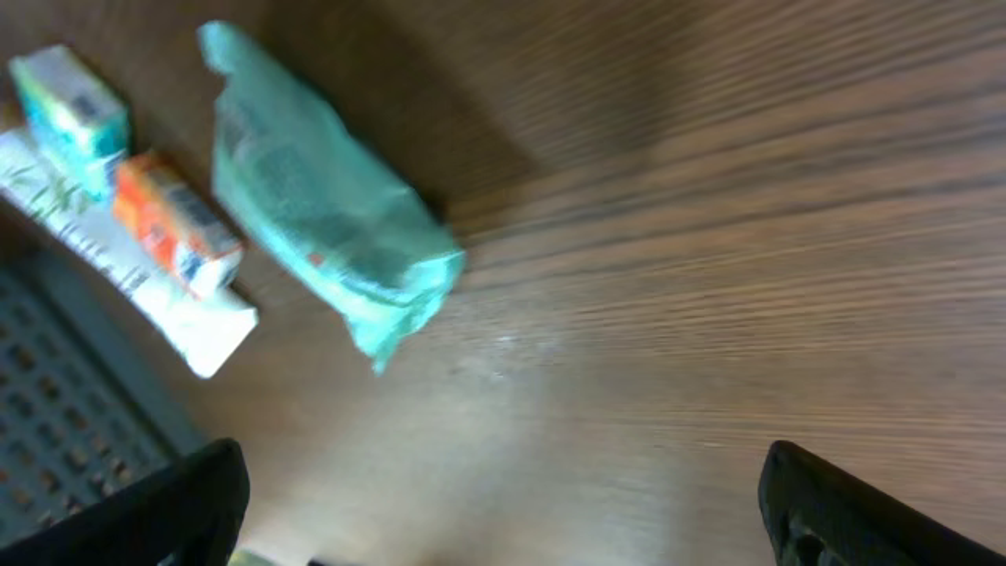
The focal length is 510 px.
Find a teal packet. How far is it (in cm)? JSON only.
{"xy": [312, 195], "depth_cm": 17.5}
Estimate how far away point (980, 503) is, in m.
0.146
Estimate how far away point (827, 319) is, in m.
0.141
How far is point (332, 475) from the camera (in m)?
0.422
